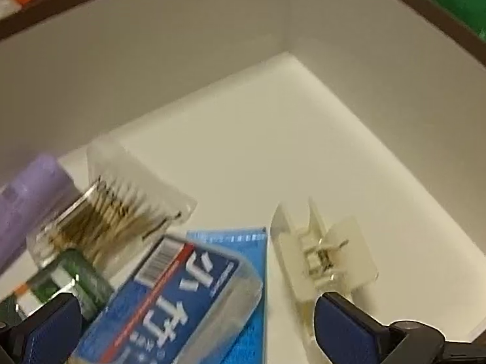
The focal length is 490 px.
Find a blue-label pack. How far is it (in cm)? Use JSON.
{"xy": [174, 333], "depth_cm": 20.4}
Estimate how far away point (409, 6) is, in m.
0.227
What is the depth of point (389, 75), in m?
0.270
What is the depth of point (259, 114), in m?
0.334
